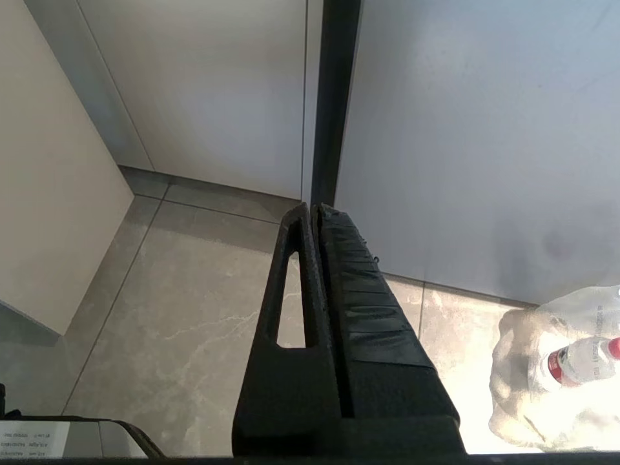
Say how far the spot at [177, 305] is from the spot at [595, 61]. Answer in centimetres.
=> 73.6
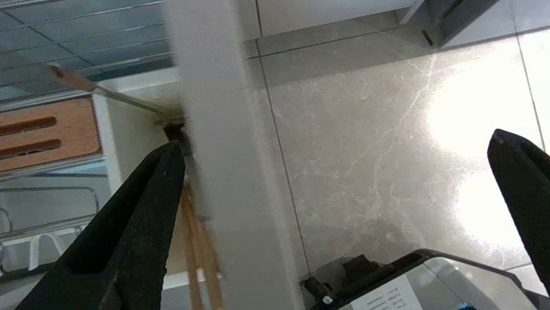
Say how far the spot at [315, 171] is from the spot at [326, 234]. Answer in centimetres.
=> 14.3
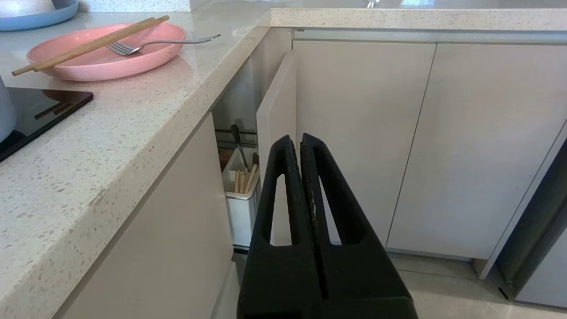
Say how far the spot at [86, 266] is from the spot at [485, 265]. Answer in centimetres.
=> 118.9
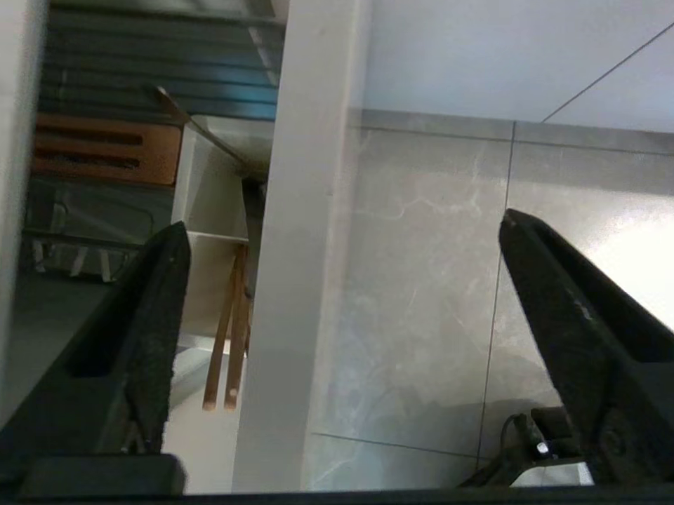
Say how far the spot at [625, 199] is from the spot at [228, 169]. Answer in centimetres.
=> 80.5
